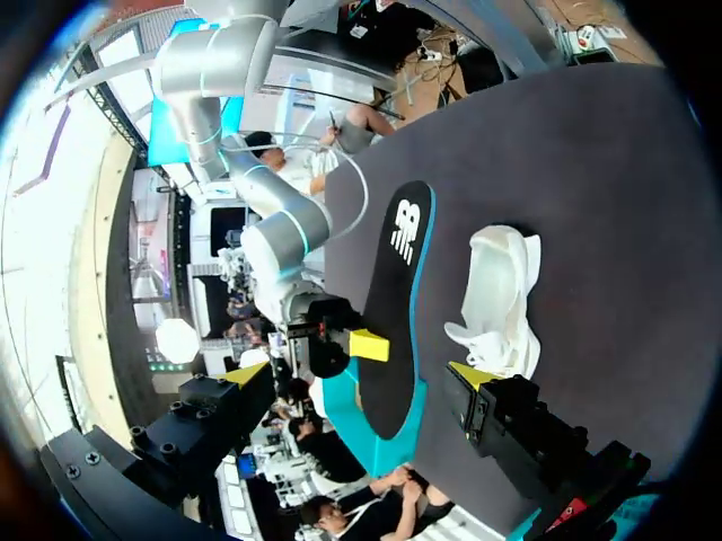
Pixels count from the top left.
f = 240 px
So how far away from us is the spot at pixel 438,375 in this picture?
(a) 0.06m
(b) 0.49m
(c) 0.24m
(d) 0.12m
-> b
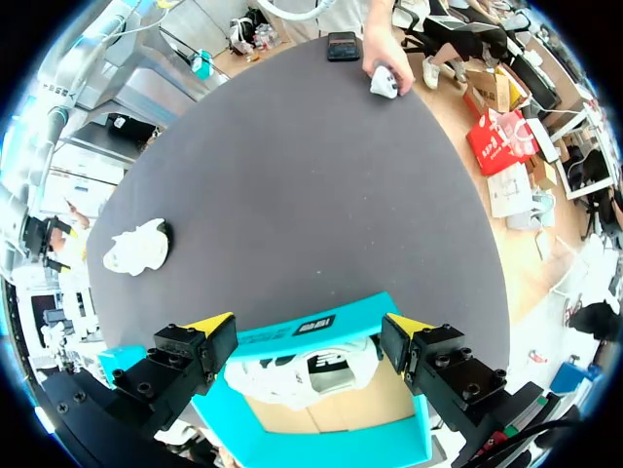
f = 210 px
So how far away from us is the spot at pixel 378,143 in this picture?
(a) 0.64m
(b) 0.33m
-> b
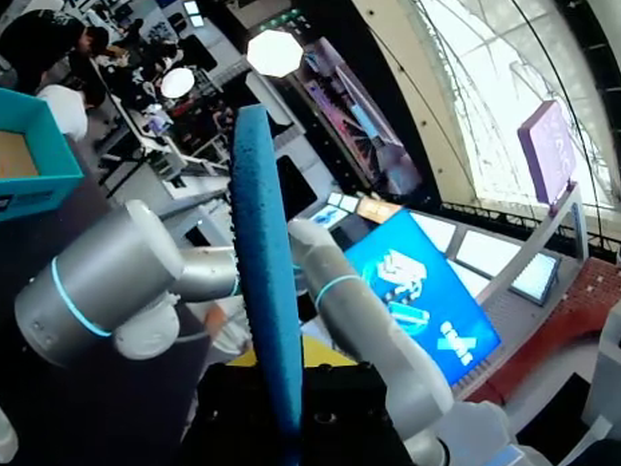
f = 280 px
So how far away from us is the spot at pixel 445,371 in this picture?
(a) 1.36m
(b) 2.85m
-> a
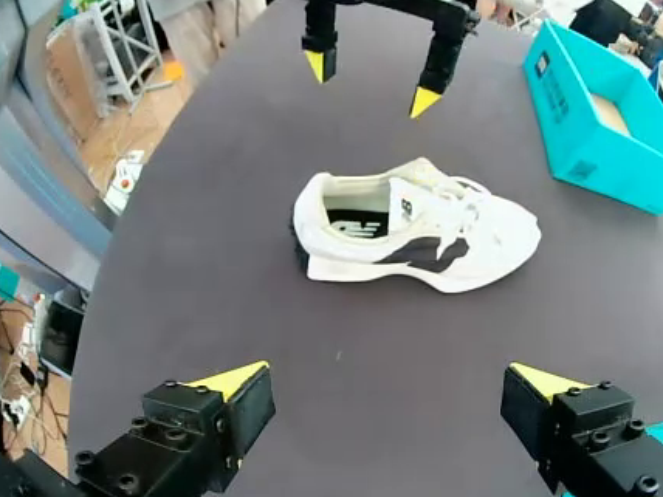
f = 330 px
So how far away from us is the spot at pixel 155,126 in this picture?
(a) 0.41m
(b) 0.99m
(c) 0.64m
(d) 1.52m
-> d
